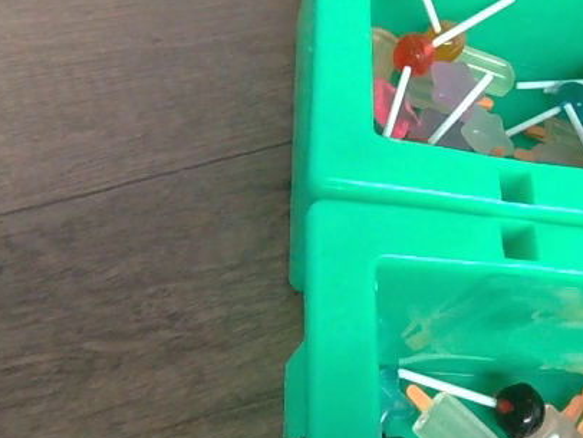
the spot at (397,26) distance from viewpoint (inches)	7.9
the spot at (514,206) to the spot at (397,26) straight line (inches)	5.0
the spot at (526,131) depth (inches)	7.7
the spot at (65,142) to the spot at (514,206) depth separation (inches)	3.2
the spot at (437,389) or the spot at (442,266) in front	spot at (442,266)
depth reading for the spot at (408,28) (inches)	7.9
